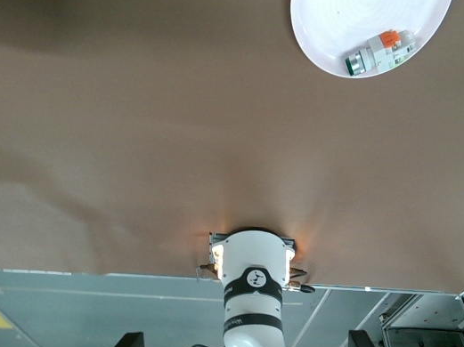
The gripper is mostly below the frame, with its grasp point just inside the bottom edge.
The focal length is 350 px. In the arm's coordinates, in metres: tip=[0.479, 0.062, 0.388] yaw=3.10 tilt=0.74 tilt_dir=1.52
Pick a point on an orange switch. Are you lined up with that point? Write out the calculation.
Orange switch: pixel (388, 37)
Going straight down, the gripper lands at: (259, 18)
Offset right in the image ≈ 0.160 m
Offset up in the image ≈ -0.017 m
Image right, in the arm's axes = (cos(yaw), sin(yaw)) = (cos(3.10), sin(3.10)) = (-0.999, 0.042)
Image up, in the arm's axes = (-sin(yaw), cos(yaw)) = (-0.042, -0.999)
Move = offset right × image right + offset up × image up = 0.160 × (-0.999, 0.042) + (-0.017) × (-0.042, -0.999) = (-0.159, 0.024) m
New position = tip + move = (0.479, 0.062) + (-0.159, 0.024) = (0.320, 0.086) m
Length of the move = √((-0.159)² + 0.024²) = 0.161 m
Lined up (within 0.02 m)? 0.161 ≥ 0.02, so no
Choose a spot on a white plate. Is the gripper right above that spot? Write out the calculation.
White plate: pixel (333, 26)
Going straight down, the gripper lands at: (259, 18)
Offset right in the image ≈ 0.092 m
Offset up in the image ≈ -0.009 m
Image right, in the arm's axes = (cos(yaw), sin(yaw)) = (cos(3.10), sin(3.10)) = (-0.999, 0.042)
Image up, in the arm's axes = (-sin(yaw), cos(yaw)) = (-0.042, -0.999)
Move = offset right × image right + offset up × image up = 0.092 × (-0.999, 0.042) + (-0.009) × (-0.042, -0.999) = (-0.092, 0.013) m
New position = tip + move = (0.479, 0.062) + (-0.092, 0.013) = (0.387, 0.075) m
Length of the move = √((-0.092)² + 0.013²) = 0.093 m
Lined up (within 0.02 m)? 0.093 ≥ 0.02, so no
